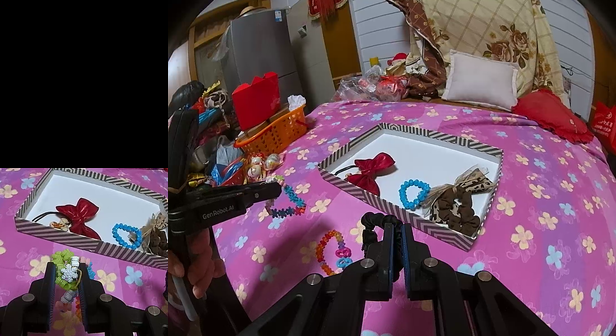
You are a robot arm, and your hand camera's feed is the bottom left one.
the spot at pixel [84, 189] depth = 15.0 inches.
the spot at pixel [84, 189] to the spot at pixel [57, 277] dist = 12.6 inches.
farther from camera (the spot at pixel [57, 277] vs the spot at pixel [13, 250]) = The spot at pixel [13, 250].
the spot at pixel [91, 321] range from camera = 2.8 inches.
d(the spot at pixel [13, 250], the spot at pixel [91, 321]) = 8.6 inches.
